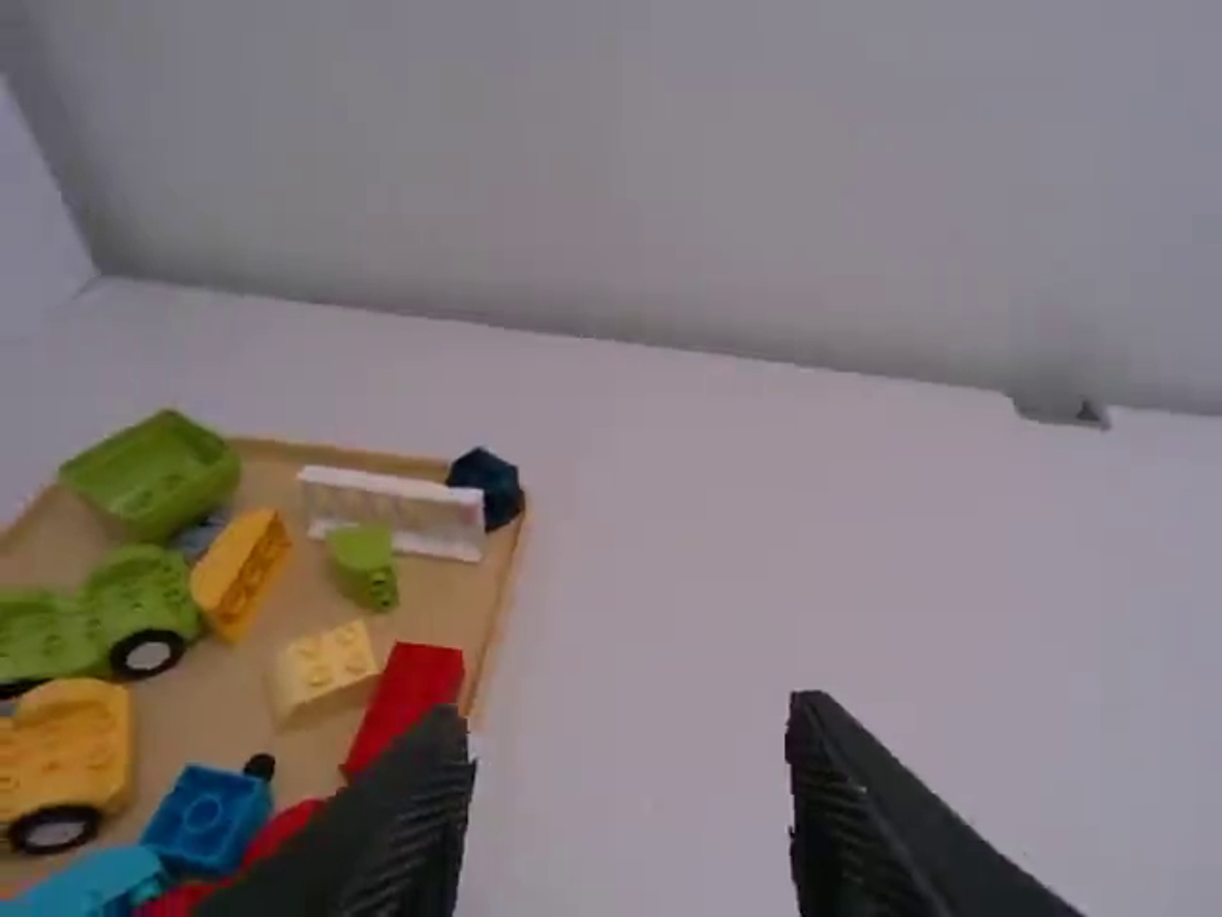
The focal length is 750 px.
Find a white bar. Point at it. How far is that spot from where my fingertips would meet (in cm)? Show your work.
Where the fingertips would meet: pixel (631, 736), depth: about 9.5 cm
White bar: pixel (392, 512), depth: about 39.2 cm
Forward = object depth - fingertip depth = 39.2 - 9.5 = 29.7 cm
Right of the fingertips: about -12.4 cm
Down from the fingertips: about -1.0 cm
Distance = sqrt(forward^2 + right^2 + down^2) = sqrt(29.7^2 + (-12.4)^2 + (-1.0)^2) = 32.2 cm
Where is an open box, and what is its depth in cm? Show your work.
Location: (155, 472)
Edge pixels: (124, 431), (186, 527)
Size in the image = sqrt((186 - 124)^2 + (527 - 431)^2) = 114 px
Real size: about 6.2 cm
Distance = focal length * real size / size in the image = 750 * 6.2 / 114 = 40.8 cm
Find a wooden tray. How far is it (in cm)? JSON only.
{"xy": [501, 575], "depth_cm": 39.9}
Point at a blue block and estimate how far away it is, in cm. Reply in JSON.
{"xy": [207, 824], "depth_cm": 27.5}
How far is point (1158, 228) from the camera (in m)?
0.490
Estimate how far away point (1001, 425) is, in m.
0.529
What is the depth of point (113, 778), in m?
0.291
